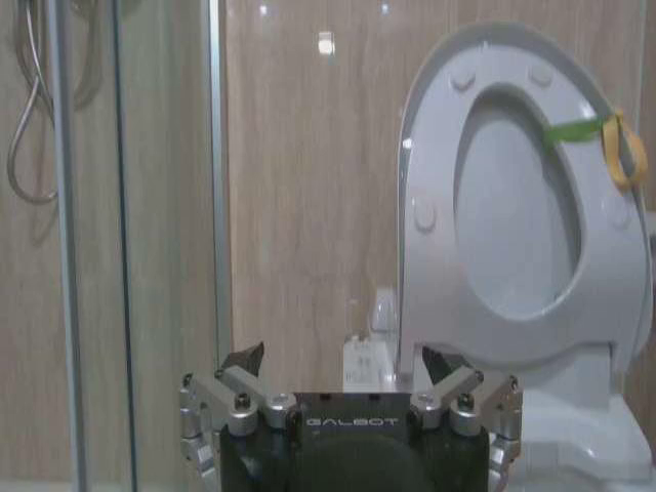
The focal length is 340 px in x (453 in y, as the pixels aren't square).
How far from the camera would you say the point at x=638, y=132 is? Round it. Write numbers in words.
Eighty-five centimetres
How far is the point at x=255, y=301 from me, looking through this camera? Round it. Write numbers in words.
Eighty-eight centimetres
i need the depth for the point at x=534, y=371
Round it. Write numbers in words.
Fifty-one centimetres
Estimate the true distance between the point at x=255, y=301 and the point at x=443, y=296. Round it. Write numbers in words.
Fifty-two centimetres
